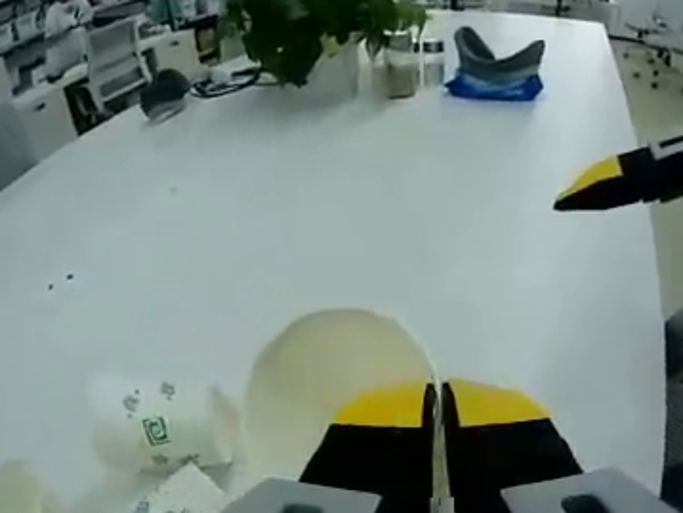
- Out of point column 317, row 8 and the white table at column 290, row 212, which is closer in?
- The white table at column 290, row 212
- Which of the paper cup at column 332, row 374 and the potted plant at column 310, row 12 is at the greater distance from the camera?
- The potted plant
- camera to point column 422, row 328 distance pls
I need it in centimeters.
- Approximately 30.8 cm
